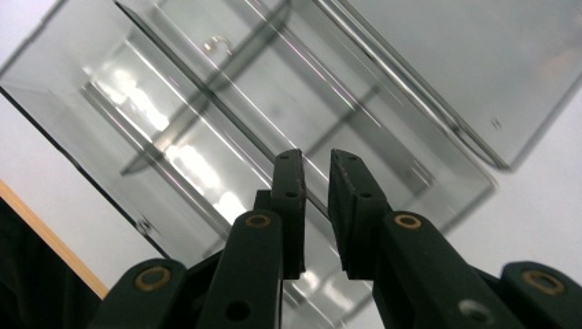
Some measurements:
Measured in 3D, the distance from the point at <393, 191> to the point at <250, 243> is 0.123 metres.
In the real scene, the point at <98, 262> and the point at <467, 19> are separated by 0.249 metres, point to point.
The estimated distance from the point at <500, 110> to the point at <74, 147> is 0.240 metres.
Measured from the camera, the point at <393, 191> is 0.166 metres away.
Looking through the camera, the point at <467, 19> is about 0.155 metres away.
